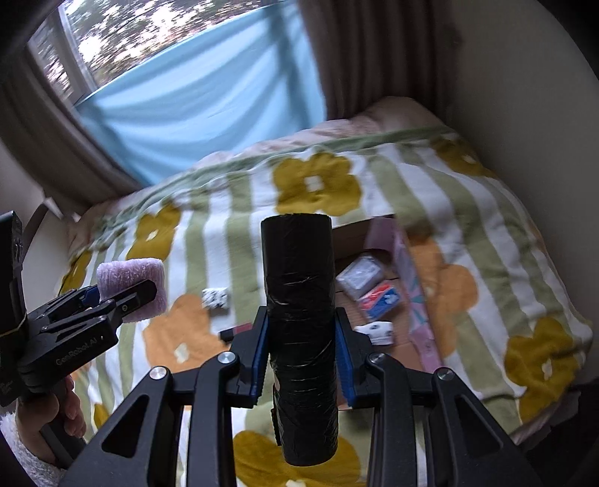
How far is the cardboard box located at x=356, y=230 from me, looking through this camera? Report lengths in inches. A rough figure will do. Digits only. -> 17
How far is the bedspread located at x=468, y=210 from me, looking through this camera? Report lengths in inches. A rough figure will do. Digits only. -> 17
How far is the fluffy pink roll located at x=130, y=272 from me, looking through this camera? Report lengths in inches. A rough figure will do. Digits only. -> 6
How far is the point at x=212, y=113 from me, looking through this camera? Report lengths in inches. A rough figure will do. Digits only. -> 34
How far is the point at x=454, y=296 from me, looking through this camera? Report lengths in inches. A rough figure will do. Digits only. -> 15
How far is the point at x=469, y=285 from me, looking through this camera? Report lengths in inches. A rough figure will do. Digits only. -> 15
